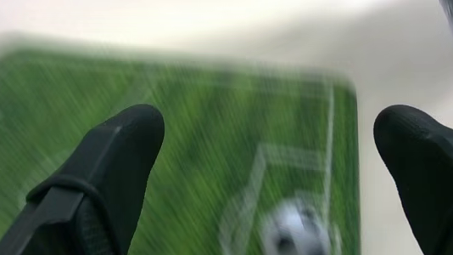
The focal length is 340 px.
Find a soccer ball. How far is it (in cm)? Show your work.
Pixel: (295, 242)
Endpoints: (262, 243), (329, 243)
Size in pixels = 329 - 262 = 67 px
Actual size: about 2.5 cm
Distance from the camera = focal length * actual size / size in pixels = 340 * 2.5 / 67 = 12.7 cm
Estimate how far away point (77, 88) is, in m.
0.21
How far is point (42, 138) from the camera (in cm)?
17.9
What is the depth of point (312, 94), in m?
0.19
